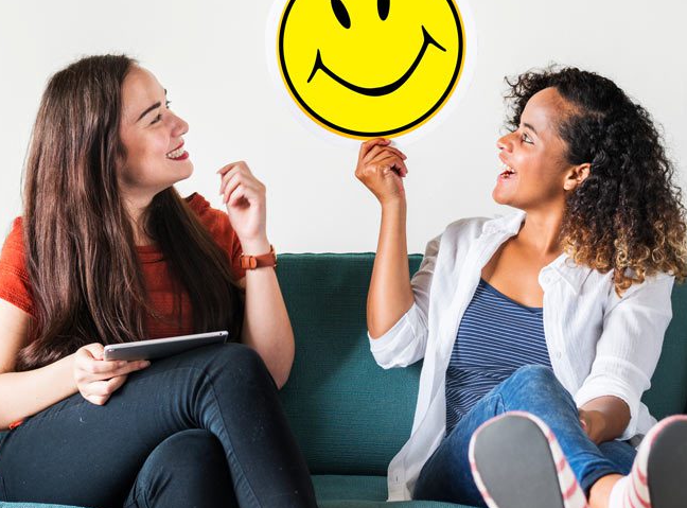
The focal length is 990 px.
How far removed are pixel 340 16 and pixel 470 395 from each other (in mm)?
1095

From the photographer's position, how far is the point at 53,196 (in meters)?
1.90

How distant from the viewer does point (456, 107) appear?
242 cm

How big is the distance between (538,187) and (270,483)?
0.87m

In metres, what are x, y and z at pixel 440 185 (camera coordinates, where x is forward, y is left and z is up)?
(2.71, -0.27, 0.19)

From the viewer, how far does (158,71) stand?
272 cm

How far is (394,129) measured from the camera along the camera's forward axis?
2469 mm

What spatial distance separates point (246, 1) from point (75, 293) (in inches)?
45.9

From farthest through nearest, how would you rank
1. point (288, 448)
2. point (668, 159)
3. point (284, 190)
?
1. point (284, 190)
2. point (668, 159)
3. point (288, 448)

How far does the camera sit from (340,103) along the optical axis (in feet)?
8.17

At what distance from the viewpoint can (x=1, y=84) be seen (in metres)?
2.76

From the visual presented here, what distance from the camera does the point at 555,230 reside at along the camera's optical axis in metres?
2.06

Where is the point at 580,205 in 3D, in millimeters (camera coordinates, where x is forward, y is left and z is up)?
(2021, -485, 100)

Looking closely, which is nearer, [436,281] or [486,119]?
[436,281]

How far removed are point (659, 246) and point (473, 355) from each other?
437mm

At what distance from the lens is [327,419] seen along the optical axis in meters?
2.17

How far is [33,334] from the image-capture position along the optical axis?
6.05ft

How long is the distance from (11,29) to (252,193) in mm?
1213

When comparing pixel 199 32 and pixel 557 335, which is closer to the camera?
pixel 557 335

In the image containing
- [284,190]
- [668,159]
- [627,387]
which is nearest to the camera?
[627,387]

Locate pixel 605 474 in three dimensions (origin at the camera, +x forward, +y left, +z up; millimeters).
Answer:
(1434, -379, -319)

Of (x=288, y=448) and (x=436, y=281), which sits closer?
(x=288, y=448)

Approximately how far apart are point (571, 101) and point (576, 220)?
0.25m
